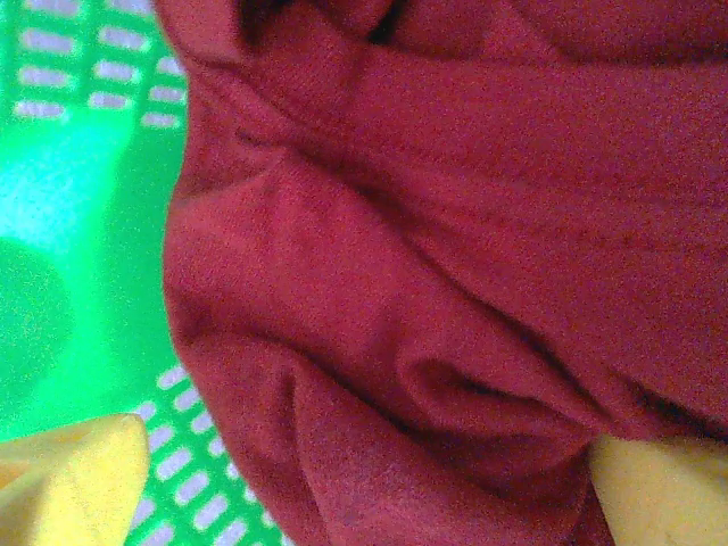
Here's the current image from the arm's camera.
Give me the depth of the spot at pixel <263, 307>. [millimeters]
101 mm.

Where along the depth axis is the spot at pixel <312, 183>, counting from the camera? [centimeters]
9.3 cm.

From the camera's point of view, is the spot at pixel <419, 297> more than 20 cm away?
No.

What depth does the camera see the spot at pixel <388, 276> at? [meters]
0.089 m.

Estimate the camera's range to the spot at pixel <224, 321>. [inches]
4.2 in.

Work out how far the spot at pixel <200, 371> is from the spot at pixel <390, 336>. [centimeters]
4.7 cm.

